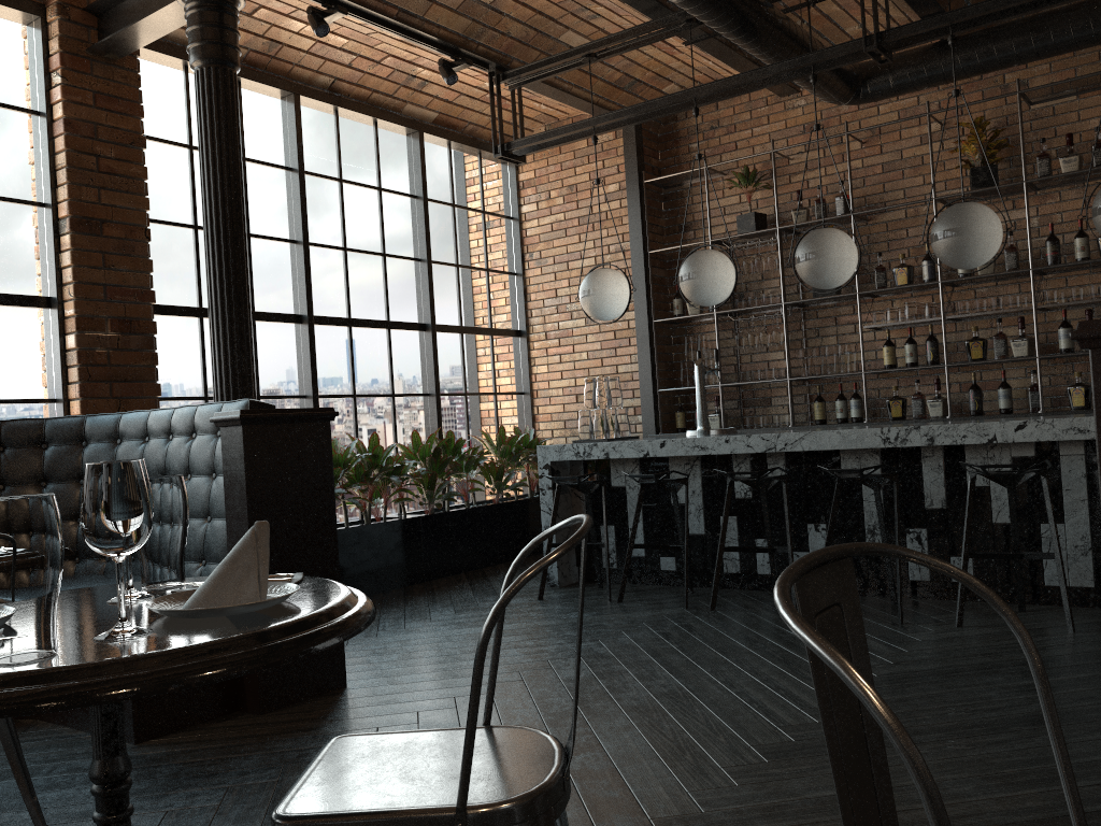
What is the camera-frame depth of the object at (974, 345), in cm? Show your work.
Edges: (975, 326), (975, 361)
Physical span across the view ≈ 23.8 cm
Span in pixels = 361 - 326 = 35 px
Focal length ≈ 950 px
Depth = focal length × physical span / span in pixels = 950 × 23.8 / 35 = 646.0 cm
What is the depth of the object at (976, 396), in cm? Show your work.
Edges: (974, 371), (976, 416)
Physical span across the view ≈ 30.5 cm
Span in pixels = √((976 - 974)² + (416 - 371)²) = 45 px
Depth = focal length × physical span / span in pixels = 950 × 30.5 / 45 = 643.9 cm
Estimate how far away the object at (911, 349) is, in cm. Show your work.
Edges: (909, 327), (912, 367)
Physical span across the view ≈ 28.7 cm
Span in pixels = √((912 - 909)² + (367 - 327)²) = 40 px
Depth = focal length × physical span / span in pixels = 950 × 28.7 / 40 = 681.6 cm
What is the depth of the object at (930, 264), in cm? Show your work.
Edges: (926, 245), (929, 283)
Physical span across the view ≈ 26.7 cm
Span in pixels = √((929 - 926)² + (283 - 245)²) = 38 px
Depth = focal length × physical span / span in pixels = 950 × 26.7 / 38 = 667.5 cm
